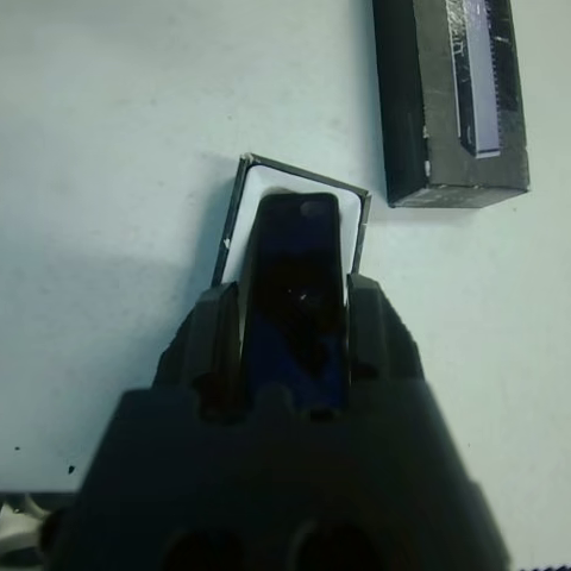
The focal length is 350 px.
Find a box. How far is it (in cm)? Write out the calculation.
Pixel: (447, 58)
Endpoints: (381, 107), (521, 97)
Apparent size = √((521 - 381)² + (107 - 97)²) = 140 px
Actual size ≈ 6.0 cm
Depth = focal length × actual size / apparent size = 350 × 6.0 / 140 = 15.0 cm
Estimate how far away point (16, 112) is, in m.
0.119
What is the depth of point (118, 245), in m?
0.128
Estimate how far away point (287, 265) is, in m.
0.107
